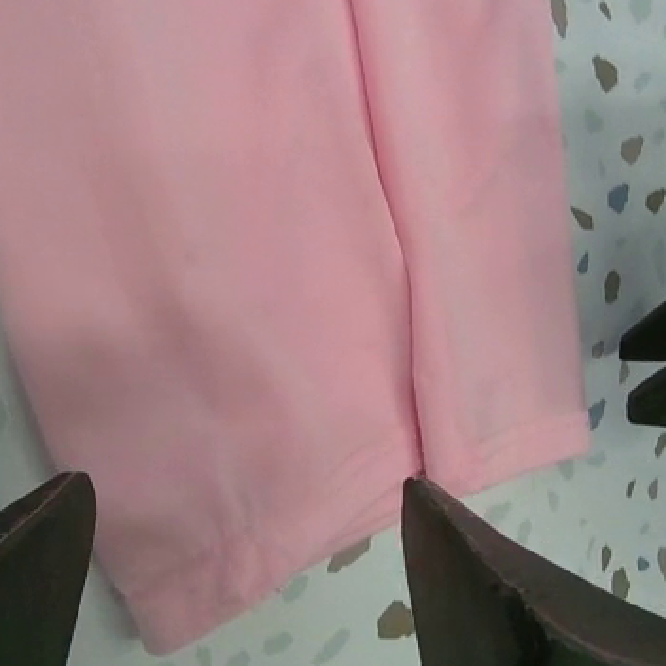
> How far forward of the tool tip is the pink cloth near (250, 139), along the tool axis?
12.7 cm.
